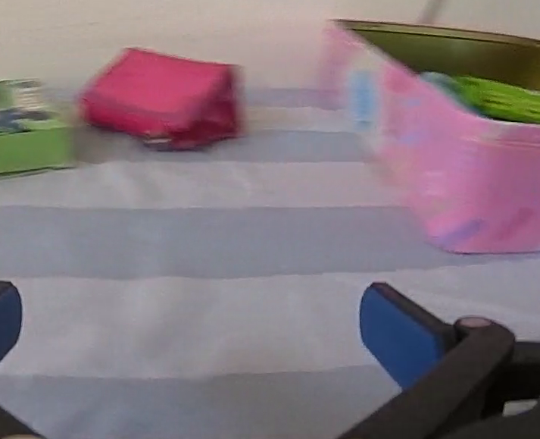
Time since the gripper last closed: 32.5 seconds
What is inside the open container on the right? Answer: A bright green item
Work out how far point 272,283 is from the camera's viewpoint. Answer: About 254 millimeters.
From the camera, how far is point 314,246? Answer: Estimated at 284 millimeters.
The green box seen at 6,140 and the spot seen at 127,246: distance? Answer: Just about 109 millimeters.
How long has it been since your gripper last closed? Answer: It has been 32.5 seconds since my gripper last closed.
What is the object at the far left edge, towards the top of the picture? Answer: A green box, partly out of view
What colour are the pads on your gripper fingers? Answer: The pads on your gripper fingers are blue.
